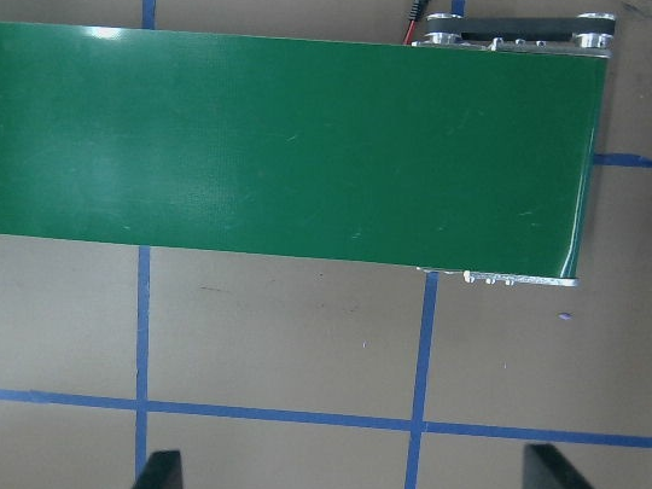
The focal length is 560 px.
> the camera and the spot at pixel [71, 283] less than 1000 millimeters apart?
yes
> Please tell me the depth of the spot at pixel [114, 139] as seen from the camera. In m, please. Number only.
0.392
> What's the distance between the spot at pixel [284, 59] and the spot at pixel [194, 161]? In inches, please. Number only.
3.7
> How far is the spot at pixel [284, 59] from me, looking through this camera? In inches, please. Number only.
15.0
